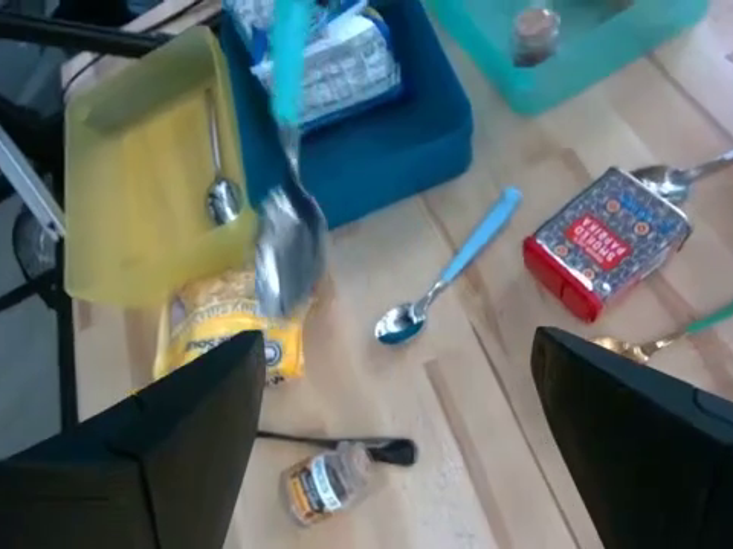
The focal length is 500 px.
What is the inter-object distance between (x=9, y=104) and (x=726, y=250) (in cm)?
68.4

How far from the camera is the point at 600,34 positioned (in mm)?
353

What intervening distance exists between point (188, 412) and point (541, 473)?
30.3 centimetres

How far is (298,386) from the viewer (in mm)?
395

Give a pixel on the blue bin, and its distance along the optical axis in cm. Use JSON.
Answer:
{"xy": [411, 122], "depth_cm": 45.1}

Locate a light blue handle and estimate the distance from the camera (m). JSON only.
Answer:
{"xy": [289, 73], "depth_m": 0.199}

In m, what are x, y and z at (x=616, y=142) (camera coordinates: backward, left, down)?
(-0.380, -0.192, -0.102)

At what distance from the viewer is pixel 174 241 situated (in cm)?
49.4

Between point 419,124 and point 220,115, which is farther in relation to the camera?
point 220,115

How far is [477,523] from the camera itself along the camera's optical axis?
0.319 metres

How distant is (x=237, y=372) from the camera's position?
0.284 ft

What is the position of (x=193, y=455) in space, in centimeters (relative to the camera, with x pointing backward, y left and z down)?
(-7.2, 2.5, 2.6)

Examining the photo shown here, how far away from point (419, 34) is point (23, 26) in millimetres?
376

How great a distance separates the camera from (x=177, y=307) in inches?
16.27

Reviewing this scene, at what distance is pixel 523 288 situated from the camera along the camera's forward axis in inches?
14.34

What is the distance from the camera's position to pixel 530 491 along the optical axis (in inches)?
12.46

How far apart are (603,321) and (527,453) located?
0.103 m

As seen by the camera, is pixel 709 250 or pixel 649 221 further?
pixel 709 250

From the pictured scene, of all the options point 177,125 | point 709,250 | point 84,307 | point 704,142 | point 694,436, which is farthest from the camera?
point 177,125
